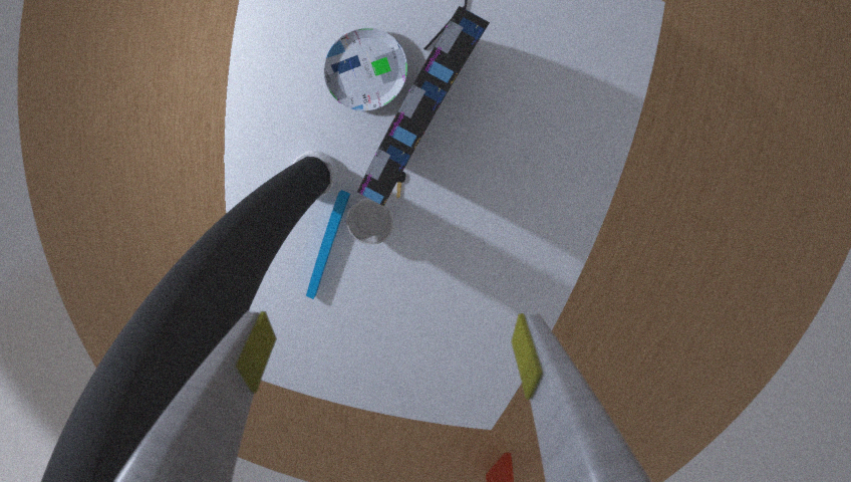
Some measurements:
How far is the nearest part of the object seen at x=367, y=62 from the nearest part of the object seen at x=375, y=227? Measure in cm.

16 centimeters

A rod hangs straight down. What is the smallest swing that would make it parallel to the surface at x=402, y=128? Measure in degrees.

90°

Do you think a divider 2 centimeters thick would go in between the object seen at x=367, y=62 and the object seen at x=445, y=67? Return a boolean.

true

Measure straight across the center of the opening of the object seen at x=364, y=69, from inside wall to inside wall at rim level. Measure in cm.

14 centimeters

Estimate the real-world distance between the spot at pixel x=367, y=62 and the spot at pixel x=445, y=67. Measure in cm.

24 centimeters

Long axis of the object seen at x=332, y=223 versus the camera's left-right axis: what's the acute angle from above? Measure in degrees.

66°

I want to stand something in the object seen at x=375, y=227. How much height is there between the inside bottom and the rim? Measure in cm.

3 centimeters

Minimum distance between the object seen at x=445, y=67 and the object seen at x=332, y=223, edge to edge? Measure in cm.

10 centimeters

